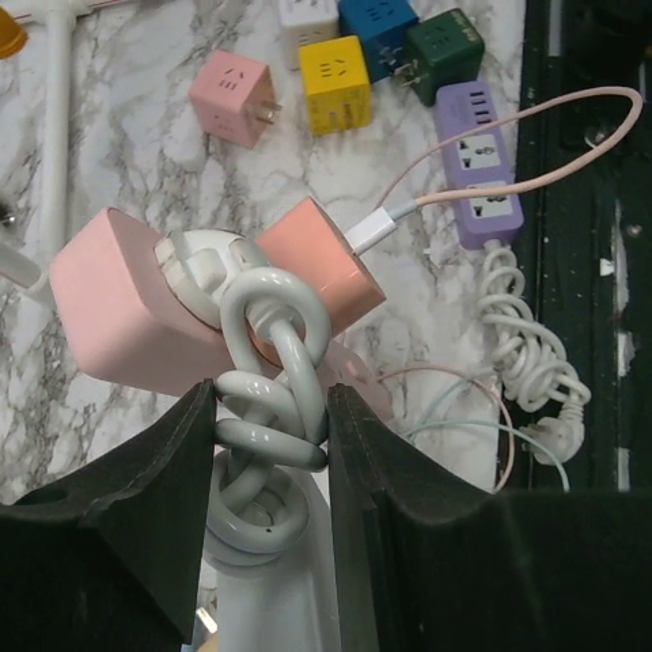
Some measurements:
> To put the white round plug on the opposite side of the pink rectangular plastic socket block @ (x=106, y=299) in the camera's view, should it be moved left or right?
left
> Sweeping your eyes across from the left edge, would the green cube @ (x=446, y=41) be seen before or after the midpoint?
after
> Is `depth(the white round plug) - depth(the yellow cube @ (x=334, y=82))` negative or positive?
negative
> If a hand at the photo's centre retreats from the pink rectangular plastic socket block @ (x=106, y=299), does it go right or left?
right
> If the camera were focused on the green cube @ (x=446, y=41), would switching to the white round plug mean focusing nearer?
yes
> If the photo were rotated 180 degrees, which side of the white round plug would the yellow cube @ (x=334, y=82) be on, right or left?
left
